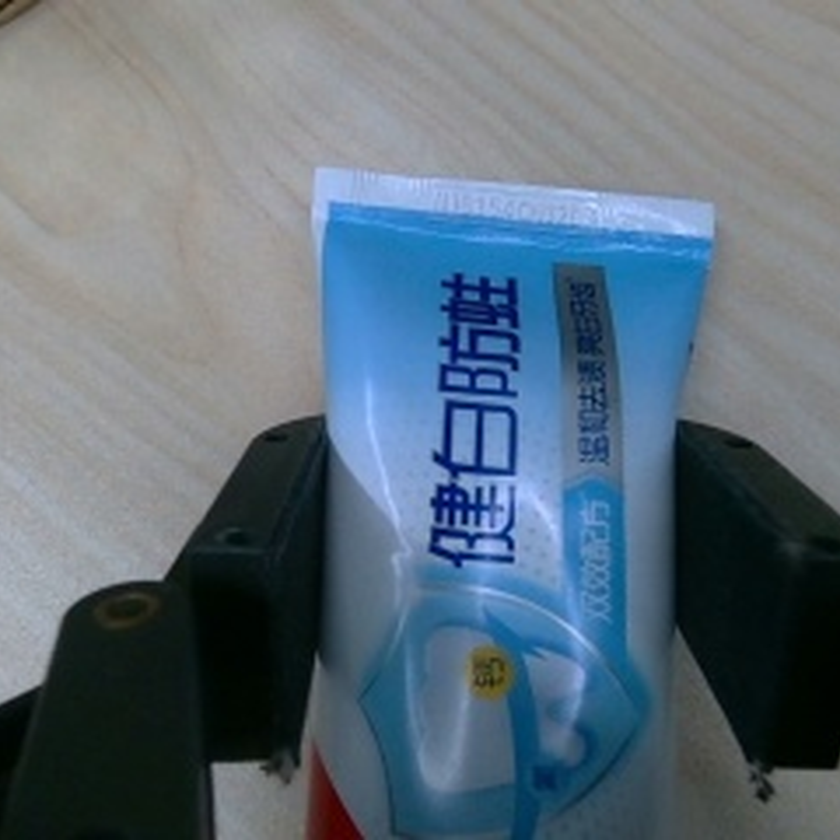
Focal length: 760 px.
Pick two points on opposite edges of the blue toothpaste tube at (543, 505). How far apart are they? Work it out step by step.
Actual size: about 3.7 cm
Opposite edges: (327, 504), (670, 507)
Apparent size = sqrt((670 - 327)^2 + (507 - 504)^2) = 343 px
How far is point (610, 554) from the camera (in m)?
0.09
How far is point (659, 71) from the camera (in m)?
0.13
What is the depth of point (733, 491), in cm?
7.5
